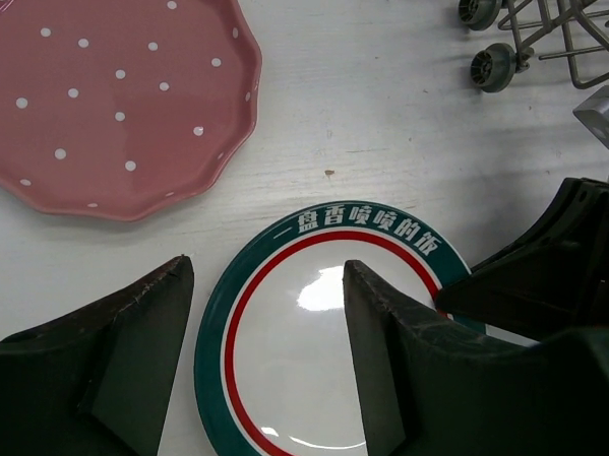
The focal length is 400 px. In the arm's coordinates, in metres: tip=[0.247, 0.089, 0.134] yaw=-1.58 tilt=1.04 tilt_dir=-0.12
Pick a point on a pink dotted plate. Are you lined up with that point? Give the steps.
Pink dotted plate: at (95, 87)
Spot straight below the gripper: (242, 274)
Offset right in the image ≈ -0.098 m
Offset up in the image ≈ 0.120 m
Image right, in the arm's axes = (cos(yaw), sin(yaw)) = (cos(-1.58), sin(-1.58)) = (-0.009, -1.000)
Image up, in the arm's axes = (-sin(yaw), cos(yaw)) = (1.000, -0.009)
Move = offset right * image right + offset up * image up = -0.098 * (-0.009, -1.000) + 0.120 * (1.000, -0.009) = (0.121, 0.097) m
Goal = tip + move = (0.247, 0.089) + (0.121, 0.097) = (0.368, 0.186) m
Length of the move = sqrt(0.121^2 + 0.097^2) = 0.155 m
Lined up (within 0.02 m)? 0.155 >= 0.02, so no
